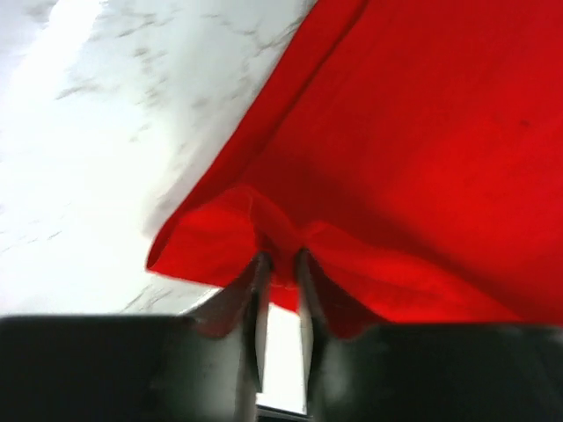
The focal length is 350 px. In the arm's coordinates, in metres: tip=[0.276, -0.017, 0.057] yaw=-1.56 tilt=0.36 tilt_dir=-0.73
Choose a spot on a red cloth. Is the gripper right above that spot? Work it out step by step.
Red cloth: at (396, 149)
Where the gripper would land: (268, 215)
Error right in the picture ≈ 0.079 m
Error up in the picture ≈ 0.017 m
Picture right, in the arm's axes = (cos(yaw), sin(yaw)) = (cos(-1.56), sin(-1.56)) = (0.011, -1.000)
Picture up, in the arm's axes = (-sin(yaw), cos(yaw)) = (1.000, 0.011)
Move = error right × picture right + error up × picture up = 0.079 × (0.011, -1.000) + 0.017 × (1.000, 0.011) = (0.018, -0.079) m
Target = tip + move = (0.276, -0.017) + (0.018, -0.079) = (0.294, -0.096) m
Distance to move = √(0.018² + (-0.079)²) = 0.081 m
Lined up (within 0.02 m)? 0.081 ≥ 0.02, so no
